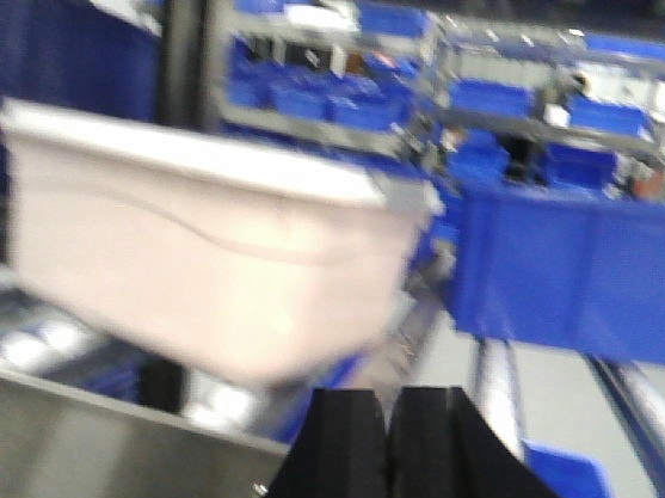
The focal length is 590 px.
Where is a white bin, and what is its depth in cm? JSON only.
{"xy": [203, 244], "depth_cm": 35.9}
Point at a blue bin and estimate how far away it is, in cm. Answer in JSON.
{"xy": [609, 280], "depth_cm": 62.0}
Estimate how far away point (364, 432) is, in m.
0.098
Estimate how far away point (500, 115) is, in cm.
226.5
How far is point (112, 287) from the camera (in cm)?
41.5
